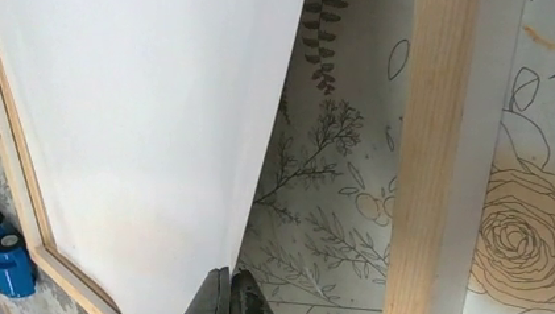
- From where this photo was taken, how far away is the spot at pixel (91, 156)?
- 32.4 centimeters.
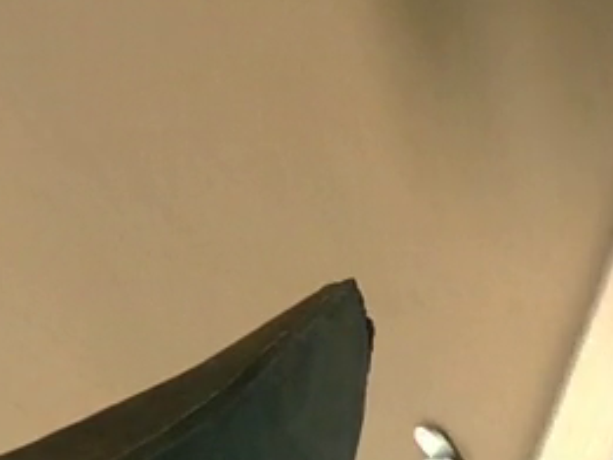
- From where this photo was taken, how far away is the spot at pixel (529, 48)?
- 17.7 centimeters.
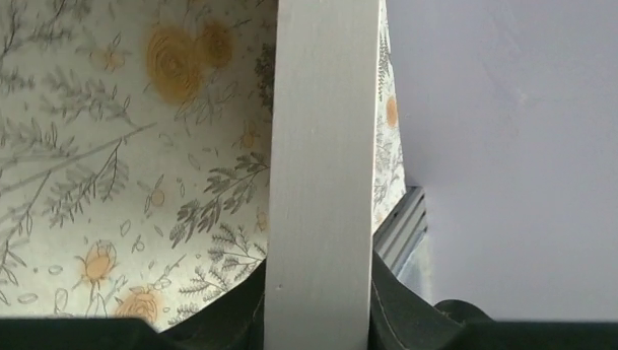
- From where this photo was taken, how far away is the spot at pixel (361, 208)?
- 8.2 centimeters.
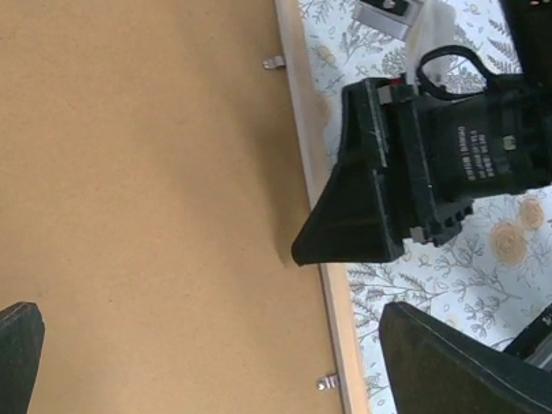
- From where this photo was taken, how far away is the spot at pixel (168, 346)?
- 36.4 centimeters.
